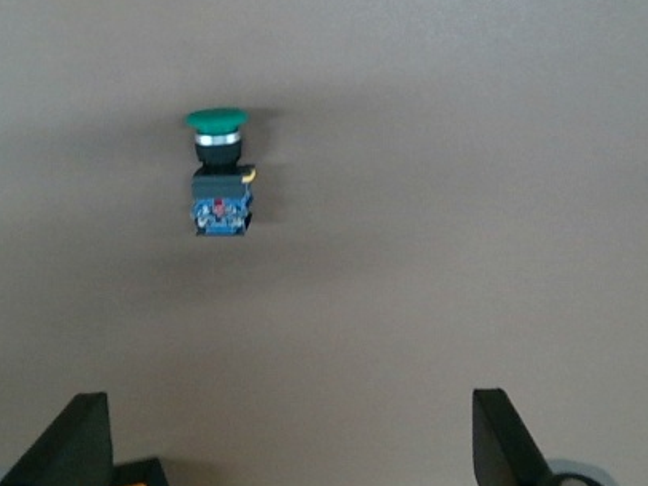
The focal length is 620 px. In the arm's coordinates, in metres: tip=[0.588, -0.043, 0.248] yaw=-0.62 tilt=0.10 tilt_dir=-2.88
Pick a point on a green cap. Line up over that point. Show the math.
Green cap: pixel (213, 119)
Spot straight below the gripper: (335, 193)
Error right in the image ~ -0.075 m
Error up in the image ~ 0.052 m
Image right, in the arm's axes = (cos(yaw), sin(yaw)) = (cos(-0.62), sin(-0.62)) = (0.814, -0.581)
Image up, in the arm's axes = (-sin(yaw), cos(yaw)) = (0.581, 0.814)
Move = error right * image right + error up * image up = -0.075 * (0.814, -0.581) + 0.052 * (0.581, 0.814) = (-0.031, 0.086) m
New position = tip + move = (0.588, -0.043) + (-0.031, 0.086) = (0.557, 0.043) m
Length of the move = sqrt((-0.031)**2 + 0.086**2) = 0.091 m
Lined up to begin with (within 0.02 m)? 0.091 >= 0.02, so no
